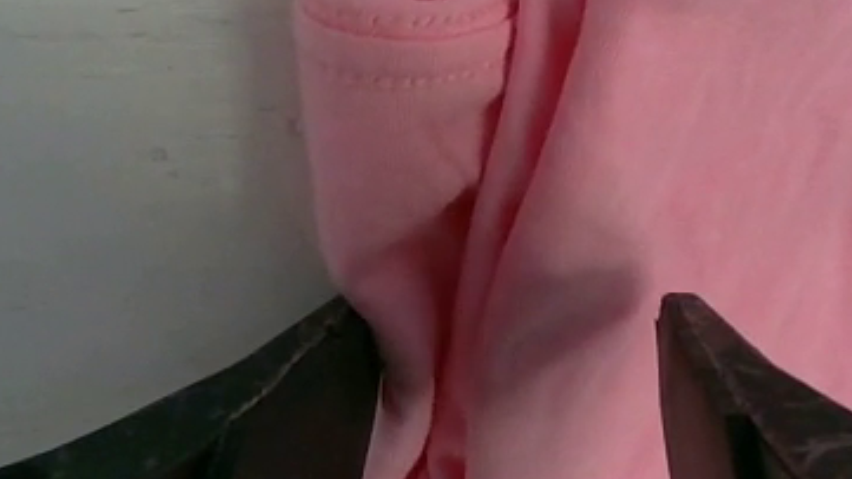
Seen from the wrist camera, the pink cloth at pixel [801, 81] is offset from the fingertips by 4.9 centimetres right.
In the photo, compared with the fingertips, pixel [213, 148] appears higher.
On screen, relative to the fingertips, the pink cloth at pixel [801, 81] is higher.
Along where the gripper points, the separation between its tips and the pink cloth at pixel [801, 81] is 3.7 centimetres.
